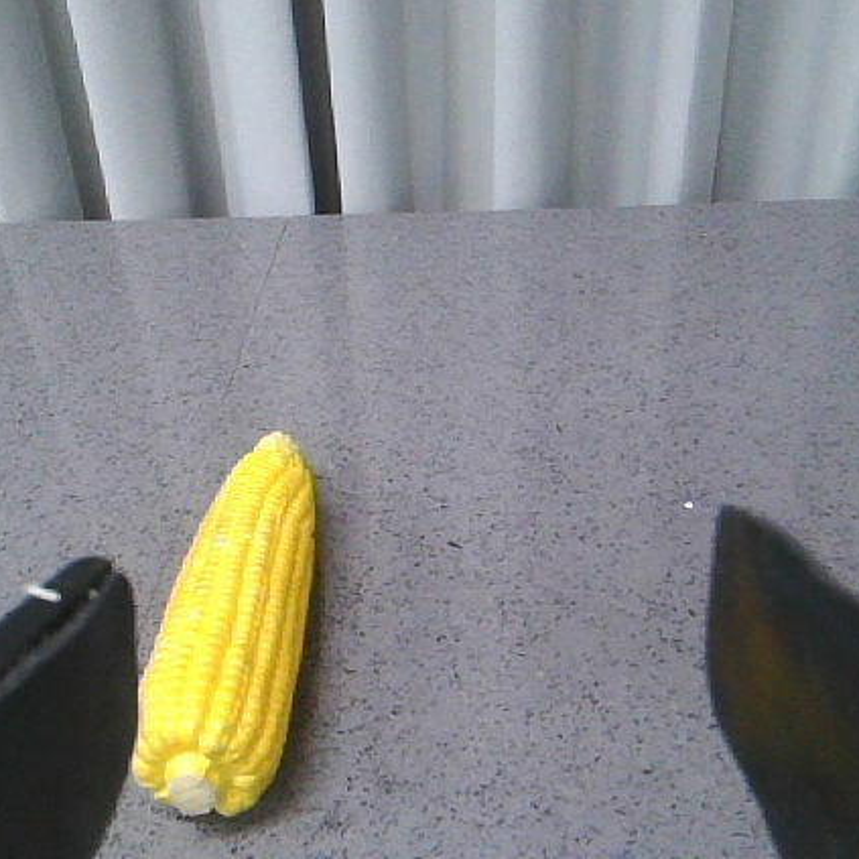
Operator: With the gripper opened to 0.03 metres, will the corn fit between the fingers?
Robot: No.
